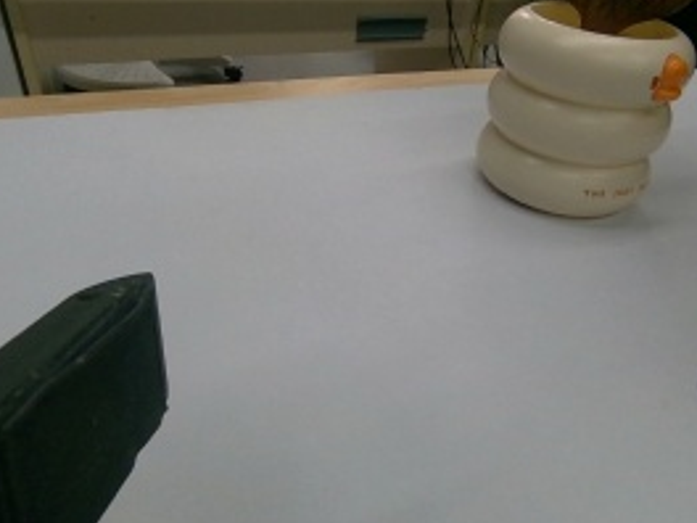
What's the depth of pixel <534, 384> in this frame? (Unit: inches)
~8.5 in
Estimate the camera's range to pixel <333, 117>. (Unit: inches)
~16.5 in
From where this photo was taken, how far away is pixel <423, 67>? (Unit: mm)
~1648 mm
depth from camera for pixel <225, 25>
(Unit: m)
~1.383 m
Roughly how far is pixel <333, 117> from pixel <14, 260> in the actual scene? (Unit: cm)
~23.6 cm
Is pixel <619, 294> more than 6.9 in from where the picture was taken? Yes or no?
Yes
